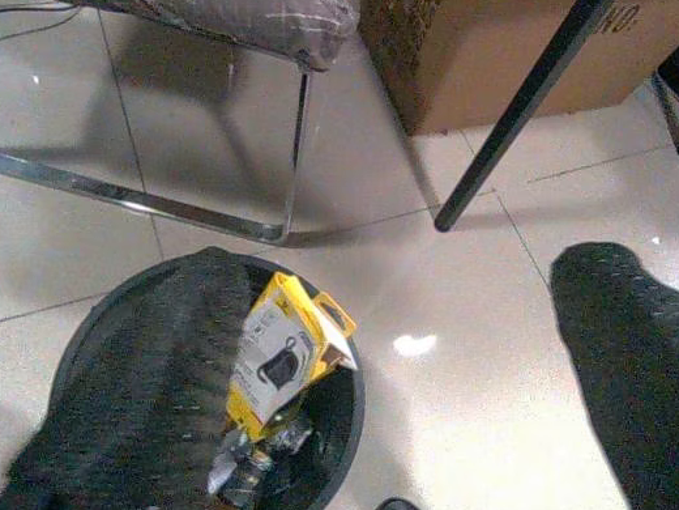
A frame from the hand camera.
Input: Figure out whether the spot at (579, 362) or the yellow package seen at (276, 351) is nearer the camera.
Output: the spot at (579, 362)
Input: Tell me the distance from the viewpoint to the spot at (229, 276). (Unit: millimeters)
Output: 92 millimeters
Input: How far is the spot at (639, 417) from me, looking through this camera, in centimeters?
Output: 7.4 centimeters
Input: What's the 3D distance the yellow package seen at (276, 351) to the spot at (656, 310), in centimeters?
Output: 43.8 centimeters
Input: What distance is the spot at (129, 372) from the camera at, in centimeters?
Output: 6.7 centimeters
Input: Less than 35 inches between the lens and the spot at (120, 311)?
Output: yep
